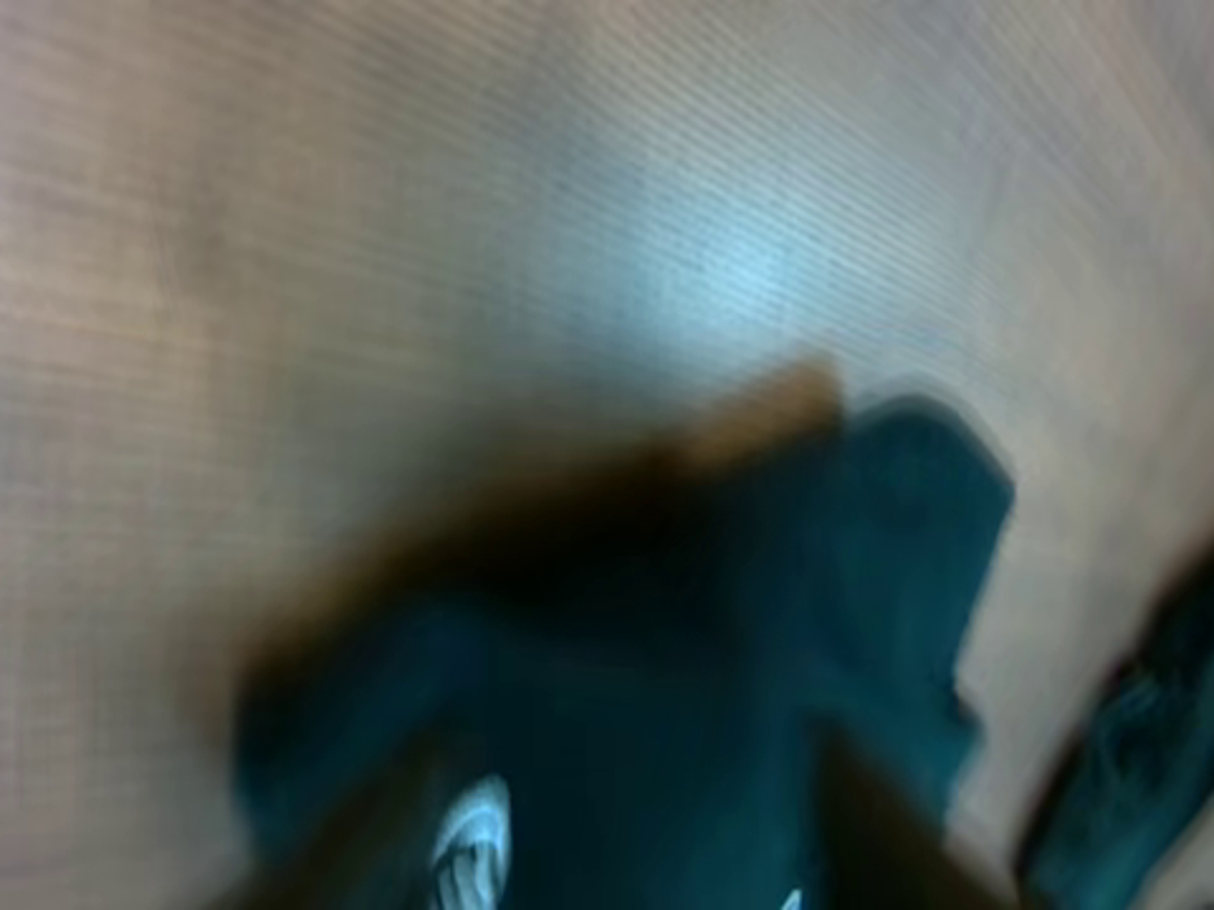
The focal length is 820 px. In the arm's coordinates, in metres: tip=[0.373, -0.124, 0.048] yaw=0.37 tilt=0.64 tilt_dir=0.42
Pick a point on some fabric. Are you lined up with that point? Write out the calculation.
Fabric: at (754, 628)
Going straight down, the gripper lands at: (419, 534)
Gap right in the picture ~ 0.053 m
Gap up in the picture ~ -0.024 m
Picture right, in the arm's axes = (cos(yaw), sin(yaw)) = (cos(0.37), sin(0.37)) = (0.932, 0.362)
Picture up, in the arm's axes = (-sin(yaw), cos(yaw)) = (-0.362, 0.932)
Move = gap right * picture right + gap up * picture up = 0.053 * (0.932, 0.362) + (-0.024) * (-0.362, 0.932) = (0.058, -0.003) m
Target = tip + move = (0.373, -0.124) + (0.058, -0.003) = (0.431, -0.127) m
Distance to move = sqrt(0.058**2 + (-0.003)**2) = 0.058 m
Lined up (within 0.02 m)? 0.058 >= 0.02, so no
